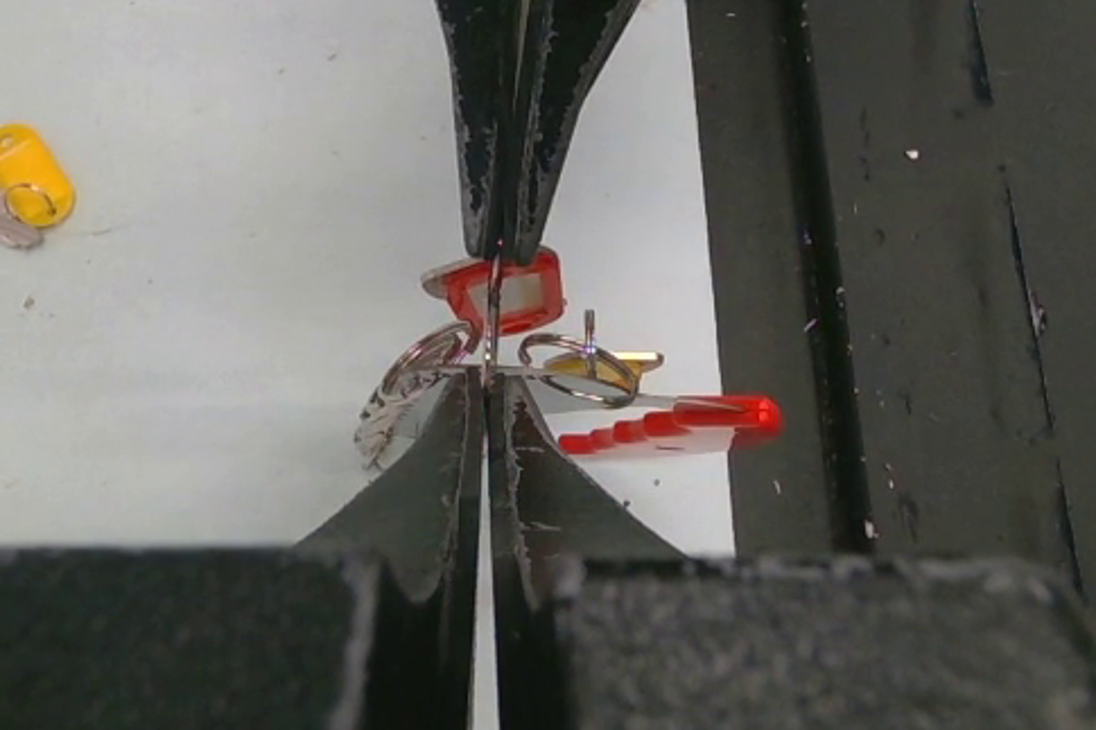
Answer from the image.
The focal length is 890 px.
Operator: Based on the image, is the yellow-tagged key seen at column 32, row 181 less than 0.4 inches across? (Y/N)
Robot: N
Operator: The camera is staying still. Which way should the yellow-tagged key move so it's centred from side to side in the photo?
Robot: Right
